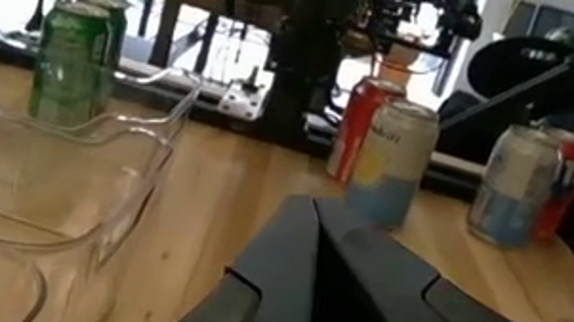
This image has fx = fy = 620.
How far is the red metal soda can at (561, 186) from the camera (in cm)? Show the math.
Physical size ≈ 9.8 cm
Edges: (557, 229), (567, 132)
Size in pixels = √((567 − 557)² + (229 − 132)²) = 98 px
Distance = focal length × physical size / size in pixels = 620 × 9.8 / 98 = 62.0 cm
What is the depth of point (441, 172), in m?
0.670
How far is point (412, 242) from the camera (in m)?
0.513
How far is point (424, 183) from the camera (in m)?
0.646
